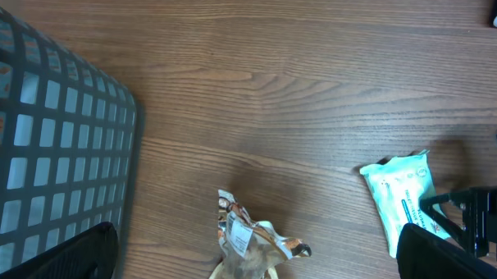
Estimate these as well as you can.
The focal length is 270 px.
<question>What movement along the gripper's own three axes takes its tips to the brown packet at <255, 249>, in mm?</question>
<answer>right: 2 mm / down: 165 mm / forward: 147 mm</answer>
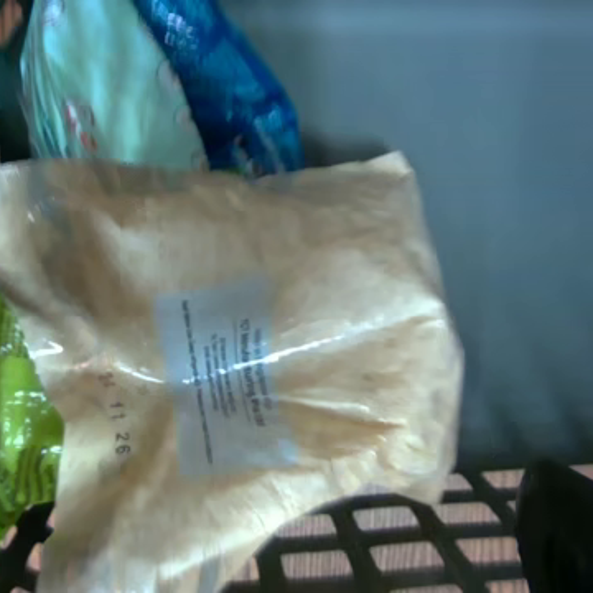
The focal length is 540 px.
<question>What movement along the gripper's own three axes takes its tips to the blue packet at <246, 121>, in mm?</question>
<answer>right: 8 mm / up: 41 mm / forward: 157 mm</answer>
